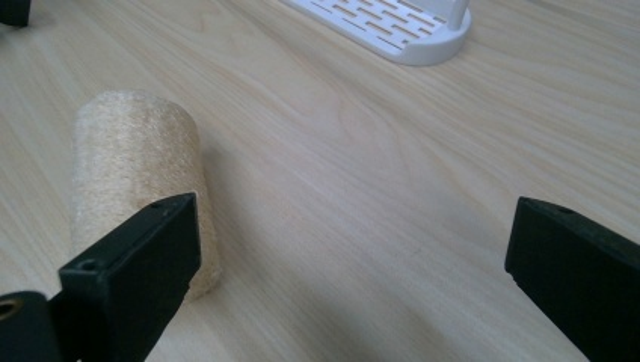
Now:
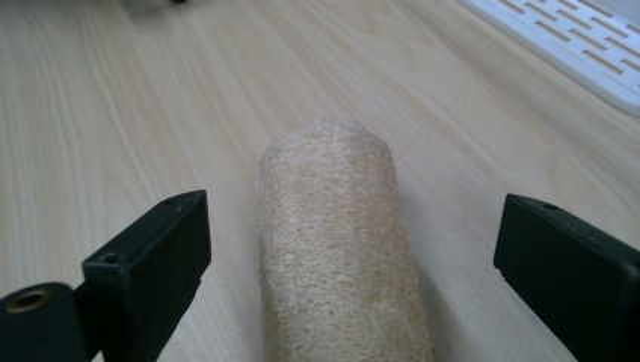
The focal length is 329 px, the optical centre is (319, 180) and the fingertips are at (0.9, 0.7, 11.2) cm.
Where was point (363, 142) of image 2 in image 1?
[145, 102]
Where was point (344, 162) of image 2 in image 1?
[125, 116]
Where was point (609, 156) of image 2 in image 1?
[380, 94]
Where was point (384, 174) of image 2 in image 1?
[168, 124]
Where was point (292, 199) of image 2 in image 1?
[84, 150]
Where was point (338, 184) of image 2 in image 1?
[119, 133]
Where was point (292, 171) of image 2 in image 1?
[84, 130]
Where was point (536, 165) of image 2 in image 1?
[328, 109]
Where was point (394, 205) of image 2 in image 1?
[189, 151]
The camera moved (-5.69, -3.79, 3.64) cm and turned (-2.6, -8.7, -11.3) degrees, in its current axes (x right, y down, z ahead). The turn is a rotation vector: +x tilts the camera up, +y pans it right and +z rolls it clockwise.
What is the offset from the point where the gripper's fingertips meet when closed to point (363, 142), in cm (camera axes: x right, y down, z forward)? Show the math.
In image 1: (145, 102)
Lens distortion: small
Corrected for the turn = (145, 102) rotated by (2.6, 8.7, 11.3) degrees = (221, 65)
Disparity in x = 221 - 363 = -142 px
Pixels from centre = 221 - 319 = -98 px
Depth = (focal length × move right - pixels from centre × move ahead) / disparity = (329 × (-5.69) - (-98) × 3.64) / (-142) = (-1872.01 - (-356.72)) / (-142) = -1515.29 / (-142) = 10.7 cm
Right of the camera = (x - centre x) × depth / focal length = (363 - 319) × 10.7 / 329 = 1.4 cm
Down from the camera = (y - centre y) × depth / focal length = (142 - 180) × 10.7 / 329 = -1.2 cm
From the fingertips = (right, down, depth) - fingertips = (1.4, -1.2, 10.7) - (0.9, 0.7, 11.2) = (0.5, -1.9, -0.5) cm
Is that point where the fingertips would close? no
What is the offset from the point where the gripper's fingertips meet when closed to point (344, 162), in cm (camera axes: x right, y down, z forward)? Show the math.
In image 1: (125, 116)
Lens distortion: small
Corrected for the turn = (125, 116) rotated by (2.6, 8.7, 11.3) degrees = (201, 75)
Disparity in x = 201 - 344 = -143 px
Pixels from centre = 201 - 319 = -118 px
Depth = (focal length × move right - pixels from centre × move ahead) / disparity = (329 × (-5.69) - (-118) × 3.64) / (-143) = (-1872.01 - (-429.52)) / (-143) = -1442.49 / (-143) = 10.1 cm
Right of the camera = (x - centre x) × depth / focal length = (344 - 319) × 10.1 / 329 = 0.8 cm
Down from the camera = (y - centre y) × depth / focal length = (162 - 180) × 10.1 / 329 = -0.6 cm
From the fingertips = (right, down, depth) - fingertips = (0.8, -0.6, 10.1) - (0.9, 0.7, 11.2) = (-0.1, -1.3, -1.1) cm
Is that point where the fingertips would close? maybe
